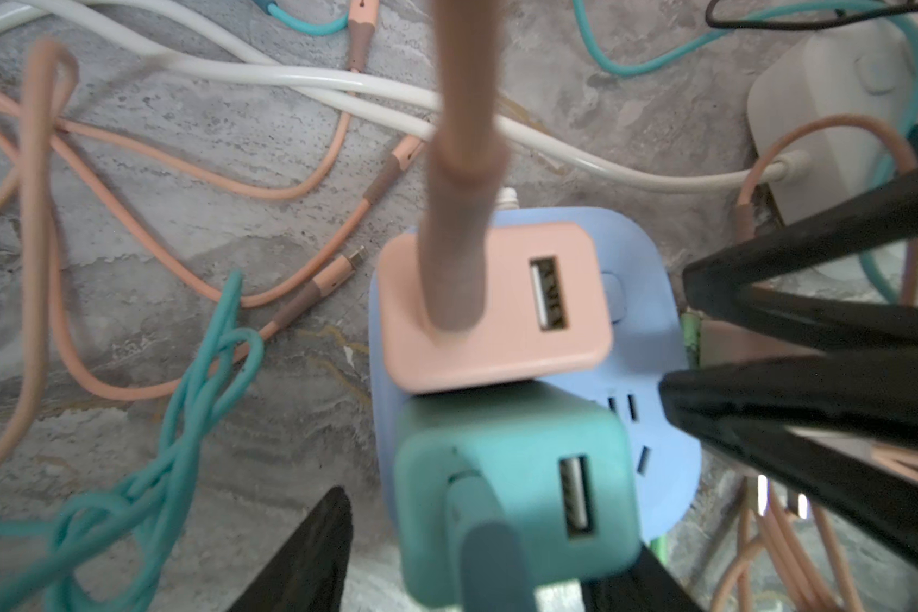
* **gripper-frame offset to the white power strip located at column 846, row 70:** 15cm right, then 10cm up, then 10cm forward
* **fingertip-to-teal adapter located at column 548, row 531 distance:** 4cm
